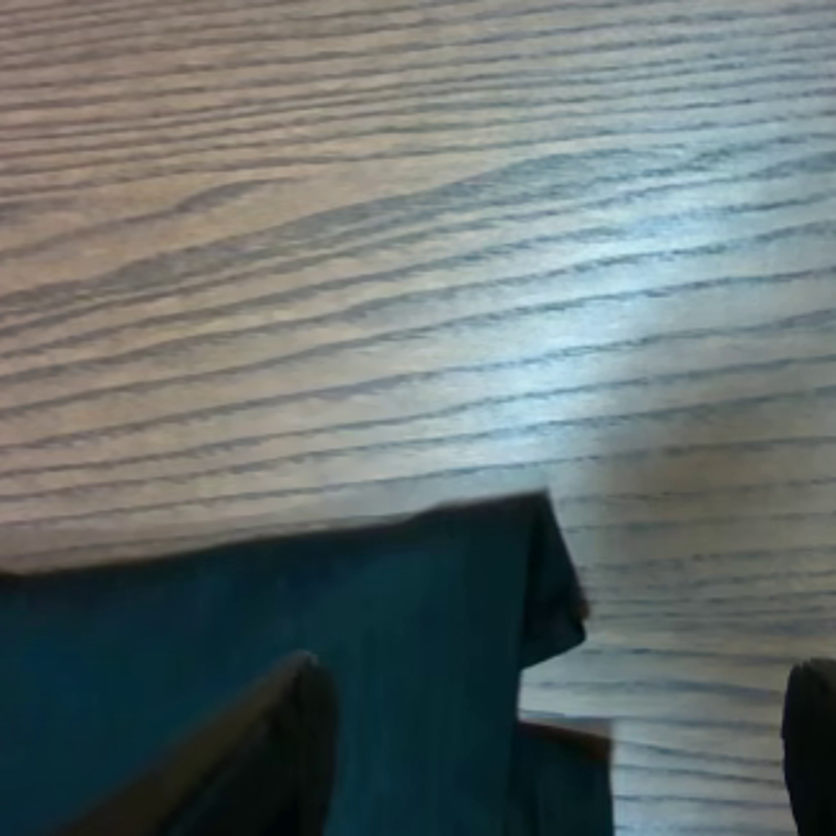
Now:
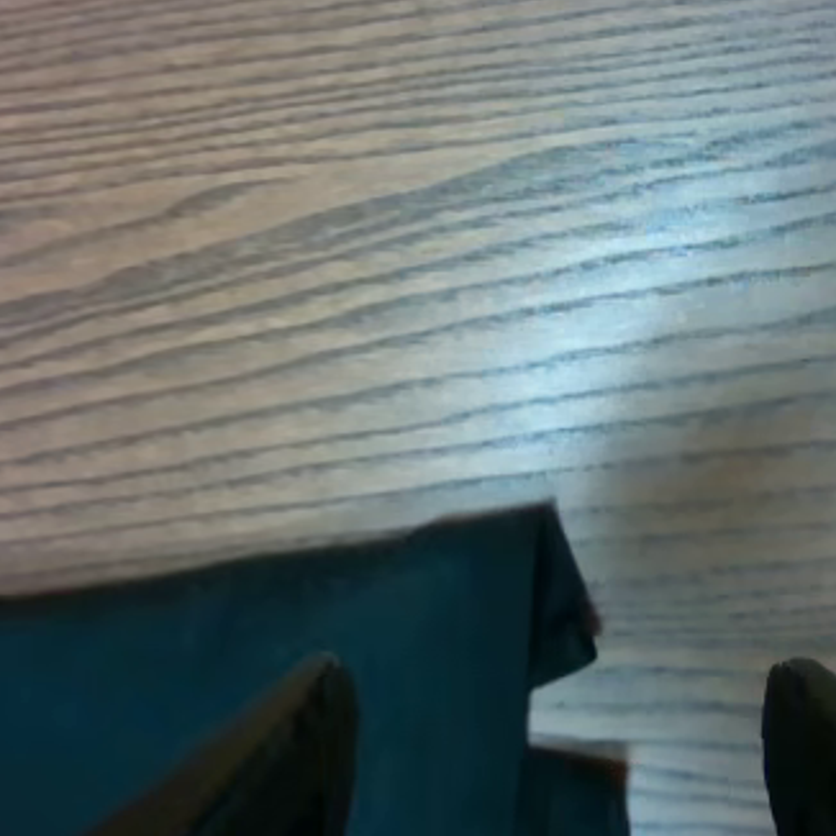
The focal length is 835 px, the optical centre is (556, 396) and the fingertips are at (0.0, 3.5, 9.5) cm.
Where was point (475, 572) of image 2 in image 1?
[470, 559]
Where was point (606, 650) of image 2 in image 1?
[593, 632]
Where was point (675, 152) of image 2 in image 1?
[666, 162]
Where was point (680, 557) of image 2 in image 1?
[664, 545]
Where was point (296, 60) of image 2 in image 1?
[304, 64]
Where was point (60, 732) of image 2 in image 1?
[65, 706]
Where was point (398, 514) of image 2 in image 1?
[397, 500]
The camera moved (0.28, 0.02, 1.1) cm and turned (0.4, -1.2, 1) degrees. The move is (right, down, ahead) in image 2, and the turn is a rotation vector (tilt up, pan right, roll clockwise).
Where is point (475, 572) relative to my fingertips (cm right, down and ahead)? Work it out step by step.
In image 1: (470, 559)
Lens distortion: small
Without the rotation = (470, 559) rotated by (-0.4, 1.2, -1) degrees = (490, 566)
Disparity in x = 490 - 475 = 15 px
Pixels from centre = 490 - 556 = -66 px
Depth = (focal length · move right - pixels from centre · move ahead) / disparity = (835 · 0.28 - (-66) · 1.1) / 15 = (233.8 - (-72.6)) / 15 = 306.4 / 15 = 20.4 cm
Right of the camera = (x - centre x) · depth / focal length = (475 - 556) · 20.4 / 835 = -2.0 cm
Down from the camera = (y - centre y) · depth / focal length = (572 - 396) · 20.4 / 835 = 4.3 cm
Offset = (right, down, depth) - fingertips = (-2.0, 4.3, 20.4) - (0.0, 3.5, 9.5) = (-2.0, 0.8, 10.9) cm
Between the fingers? no
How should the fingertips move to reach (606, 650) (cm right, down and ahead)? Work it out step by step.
In image 1: (593, 632)
Lens distortion: small
Without the rotation = (593, 632) rotated by (-0.4, 1.2, -1) degrees = (615, 638)
Disparity in y = 638 - 650 = -12 px
Pixels from centre = 638 - 396 = 242 px
Depth = (focal length · move down - pixels from centre · move ahead) / disparity = (835 · 0.02 - 242 · 1.1) / (-12) = (16.7 - 266.2) / (-12) = -249.5 / (-12) = 20.8 cm
Right of the camera = (x - centre x) · depth / focal length = (606 - 556) · 20.8 / 835 = 1.2 cm
Down from the camera = (y - centre y) · depth / focal length = (650 - 396) · 20.8 / 835 = 6.3 cm
Offset = (right, down, depth) - fingertips = (1.2, 6.3, 20.8) - (0.0, 3.5, 9.5) = (1.2, 2.8, 11.3) cm
Between the fingers? no
